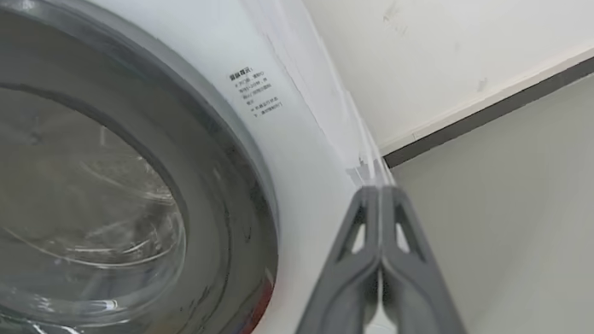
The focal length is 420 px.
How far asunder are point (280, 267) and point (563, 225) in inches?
20.43

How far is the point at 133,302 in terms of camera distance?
0.558 metres

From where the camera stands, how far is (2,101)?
1.431ft

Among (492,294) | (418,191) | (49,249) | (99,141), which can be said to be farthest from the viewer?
(418,191)

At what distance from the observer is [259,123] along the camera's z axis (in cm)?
41.7

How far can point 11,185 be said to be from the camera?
1.658ft

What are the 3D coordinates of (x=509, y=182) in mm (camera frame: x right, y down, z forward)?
(451, 32, 838)

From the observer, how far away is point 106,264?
56.6 centimetres

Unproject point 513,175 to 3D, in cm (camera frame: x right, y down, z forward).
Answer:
(46.5, 1.7, 84.8)

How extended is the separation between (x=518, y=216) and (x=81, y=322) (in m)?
0.720

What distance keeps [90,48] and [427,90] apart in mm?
817

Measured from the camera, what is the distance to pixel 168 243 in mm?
543

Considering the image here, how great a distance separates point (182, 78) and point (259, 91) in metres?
0.069

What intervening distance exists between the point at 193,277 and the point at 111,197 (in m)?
0.129

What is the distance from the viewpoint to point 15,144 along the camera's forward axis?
1.544ft

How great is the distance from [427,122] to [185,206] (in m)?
0.764

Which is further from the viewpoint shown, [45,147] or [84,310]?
[84,310]

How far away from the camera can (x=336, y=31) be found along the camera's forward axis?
962mm

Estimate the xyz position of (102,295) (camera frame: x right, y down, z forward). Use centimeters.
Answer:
(-24.4, 16.3, 57.7)

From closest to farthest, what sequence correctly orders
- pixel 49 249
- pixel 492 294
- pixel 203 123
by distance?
pixel 203 123 < pixel 49 249 < pixel 492 294

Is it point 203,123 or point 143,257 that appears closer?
point 203,123

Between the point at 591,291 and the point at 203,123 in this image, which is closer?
the point at 203,123

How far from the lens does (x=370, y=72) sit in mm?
999
